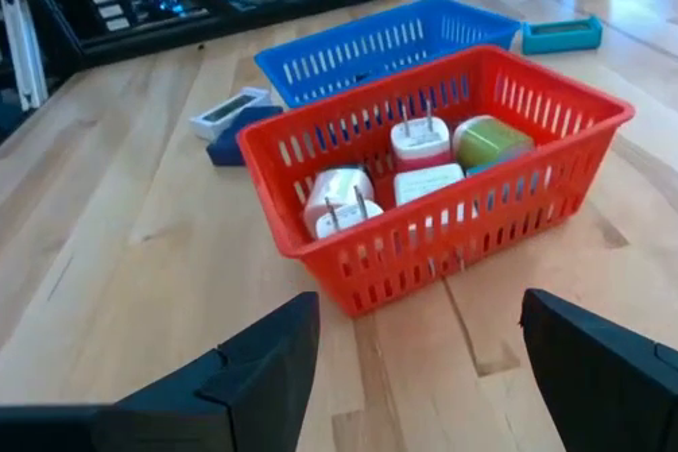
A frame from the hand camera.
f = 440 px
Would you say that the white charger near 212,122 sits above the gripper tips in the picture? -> yep
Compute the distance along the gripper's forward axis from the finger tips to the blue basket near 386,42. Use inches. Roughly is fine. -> approx. 11in
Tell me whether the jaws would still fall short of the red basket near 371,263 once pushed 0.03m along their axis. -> yep
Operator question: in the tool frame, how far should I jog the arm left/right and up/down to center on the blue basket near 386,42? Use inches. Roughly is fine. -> left 1in and up 3in
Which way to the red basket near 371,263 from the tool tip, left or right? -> left
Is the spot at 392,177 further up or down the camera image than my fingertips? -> up
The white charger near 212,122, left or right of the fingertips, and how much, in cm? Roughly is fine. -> left 16cm
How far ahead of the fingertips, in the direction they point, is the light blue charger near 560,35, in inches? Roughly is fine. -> approx. 12in
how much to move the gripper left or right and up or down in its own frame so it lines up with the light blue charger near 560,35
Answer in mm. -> right 128mm and up 89mm
